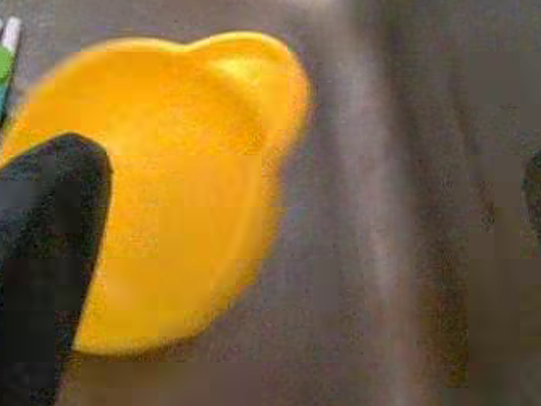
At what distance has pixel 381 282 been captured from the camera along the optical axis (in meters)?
0.284

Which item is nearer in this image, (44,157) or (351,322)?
(44,157)

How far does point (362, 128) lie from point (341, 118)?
0.013m

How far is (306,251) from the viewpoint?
0.295m

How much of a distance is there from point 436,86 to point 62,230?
22.8 centimetres

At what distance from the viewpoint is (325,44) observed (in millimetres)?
338

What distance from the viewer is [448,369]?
0.256 meters

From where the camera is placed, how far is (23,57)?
290 millimetres

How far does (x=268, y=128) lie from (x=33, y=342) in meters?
0.125

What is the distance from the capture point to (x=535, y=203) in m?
0.101

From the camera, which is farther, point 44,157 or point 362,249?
point 362,249

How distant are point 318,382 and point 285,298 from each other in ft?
0.118

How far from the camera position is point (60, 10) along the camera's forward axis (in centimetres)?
30.5

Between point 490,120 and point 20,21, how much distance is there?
0.214 m

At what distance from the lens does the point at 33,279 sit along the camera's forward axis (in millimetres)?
74

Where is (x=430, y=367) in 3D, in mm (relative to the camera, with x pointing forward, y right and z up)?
(263, 62, -63)

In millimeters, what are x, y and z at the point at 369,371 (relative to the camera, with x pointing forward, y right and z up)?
(275, 40, -67)

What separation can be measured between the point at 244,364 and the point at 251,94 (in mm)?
122

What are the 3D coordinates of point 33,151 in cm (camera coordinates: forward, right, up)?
(8.7, -3.2, 0.7)

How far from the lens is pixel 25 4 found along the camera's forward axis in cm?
30.0
